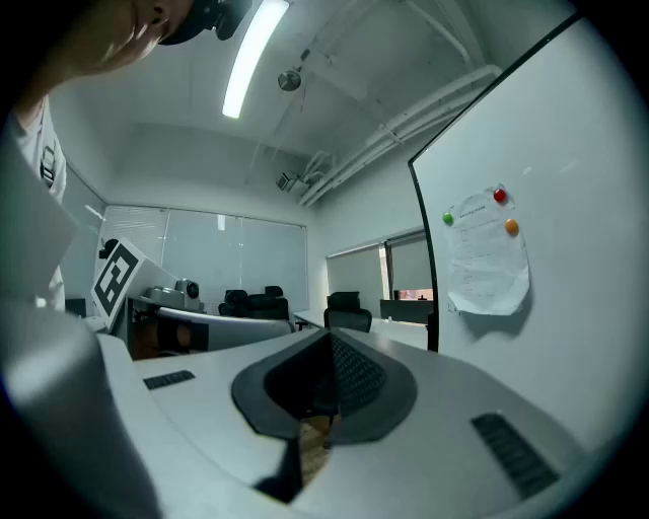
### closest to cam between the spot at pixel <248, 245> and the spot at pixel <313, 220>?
spot at pixel <248, 245>

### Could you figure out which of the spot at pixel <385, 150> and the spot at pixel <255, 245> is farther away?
spot at pixel <255, 245>

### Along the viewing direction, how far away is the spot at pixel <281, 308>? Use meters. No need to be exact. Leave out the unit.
2.1

